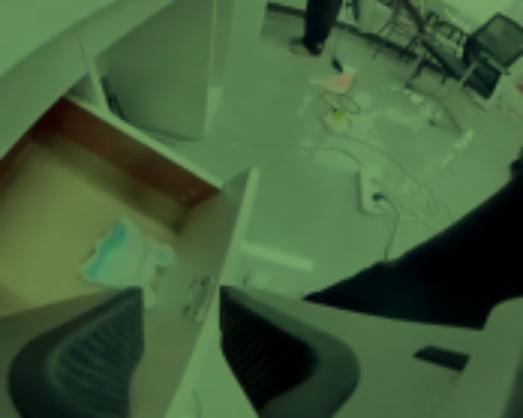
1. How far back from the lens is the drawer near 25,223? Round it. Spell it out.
eight inches
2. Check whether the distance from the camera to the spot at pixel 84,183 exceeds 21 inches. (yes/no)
no
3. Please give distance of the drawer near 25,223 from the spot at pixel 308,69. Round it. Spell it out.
seventy-six inches
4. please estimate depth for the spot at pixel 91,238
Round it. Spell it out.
ten inches
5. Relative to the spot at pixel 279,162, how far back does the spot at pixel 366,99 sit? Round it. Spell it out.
twenty-one inches
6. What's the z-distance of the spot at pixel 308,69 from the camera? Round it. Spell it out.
sixty-four inches
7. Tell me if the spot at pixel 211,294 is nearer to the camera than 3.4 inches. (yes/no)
no
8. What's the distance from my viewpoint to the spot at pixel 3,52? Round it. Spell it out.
two inches
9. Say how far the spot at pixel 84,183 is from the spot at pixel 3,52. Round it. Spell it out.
ten inches
